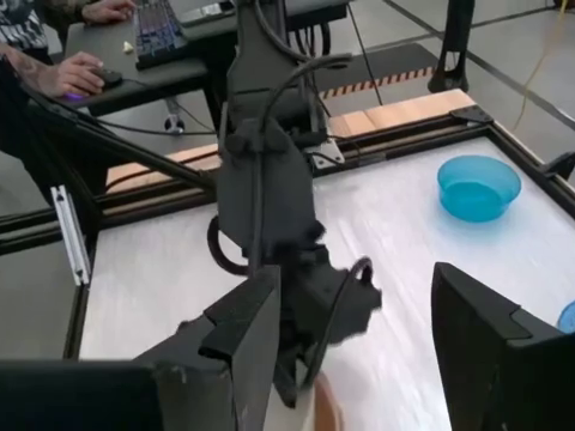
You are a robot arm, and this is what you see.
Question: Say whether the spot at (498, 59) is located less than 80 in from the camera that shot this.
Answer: no

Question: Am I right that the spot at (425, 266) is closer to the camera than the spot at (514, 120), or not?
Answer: yes

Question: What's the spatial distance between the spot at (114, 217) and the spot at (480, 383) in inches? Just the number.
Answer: 29.2

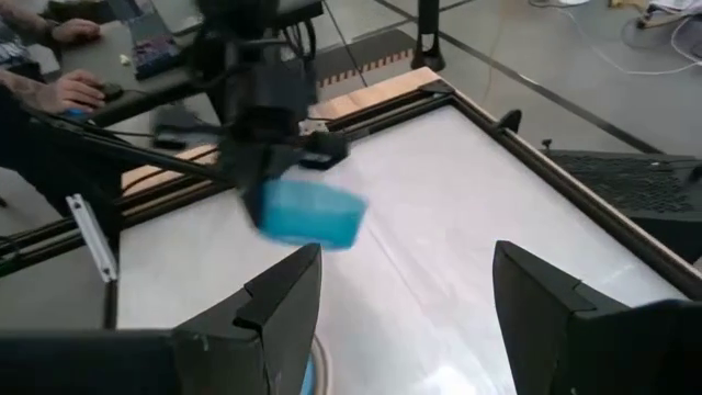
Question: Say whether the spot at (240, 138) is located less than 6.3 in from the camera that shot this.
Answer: no

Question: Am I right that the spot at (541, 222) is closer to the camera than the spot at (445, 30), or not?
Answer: yes

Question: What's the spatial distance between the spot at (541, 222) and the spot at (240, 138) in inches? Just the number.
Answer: 19.0

